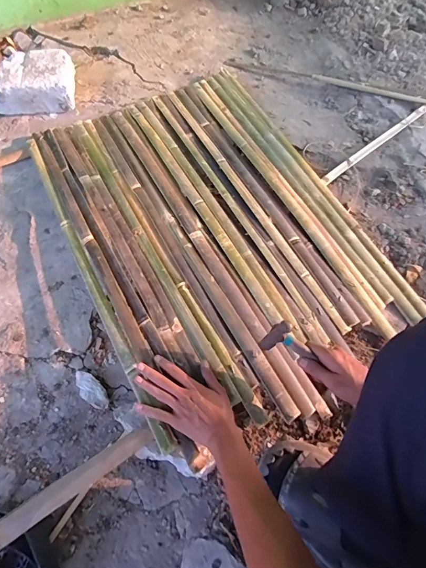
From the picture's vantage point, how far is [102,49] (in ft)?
3.88

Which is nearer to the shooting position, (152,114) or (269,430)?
(269,430)

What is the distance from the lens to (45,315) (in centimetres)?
78.4

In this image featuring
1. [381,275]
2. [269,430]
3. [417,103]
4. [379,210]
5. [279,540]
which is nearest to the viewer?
[279,540]

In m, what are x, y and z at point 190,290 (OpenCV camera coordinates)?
(-0.052, 0.009, 0.782)

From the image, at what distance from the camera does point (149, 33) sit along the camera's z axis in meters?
1.22

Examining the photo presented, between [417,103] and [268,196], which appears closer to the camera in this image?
[268,196]

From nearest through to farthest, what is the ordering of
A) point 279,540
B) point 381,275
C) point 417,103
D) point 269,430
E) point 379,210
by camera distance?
1. point 279,540
2. point 269,430
3. point 381,275
4. point 379,210
5. point 417,103

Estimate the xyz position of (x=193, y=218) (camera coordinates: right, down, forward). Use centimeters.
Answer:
(-5.0, -17.2, 86.7)

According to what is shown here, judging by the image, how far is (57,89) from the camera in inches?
37.99

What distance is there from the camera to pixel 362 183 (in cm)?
104.9

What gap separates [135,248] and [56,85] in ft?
1.98

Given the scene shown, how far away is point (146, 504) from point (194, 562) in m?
0.12

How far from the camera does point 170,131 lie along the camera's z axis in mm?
1004

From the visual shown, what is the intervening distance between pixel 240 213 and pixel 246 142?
27.1 cm

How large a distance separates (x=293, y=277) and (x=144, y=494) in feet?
1.76

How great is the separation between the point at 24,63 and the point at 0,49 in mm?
337

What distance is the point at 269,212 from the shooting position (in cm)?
90.8

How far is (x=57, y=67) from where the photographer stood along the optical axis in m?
0.97

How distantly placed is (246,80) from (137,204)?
2.252 ft

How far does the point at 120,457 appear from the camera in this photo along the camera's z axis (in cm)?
62.4

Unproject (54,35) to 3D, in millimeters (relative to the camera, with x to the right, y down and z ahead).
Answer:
(-595, -933, 1182)

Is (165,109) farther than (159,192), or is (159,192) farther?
(165,109)
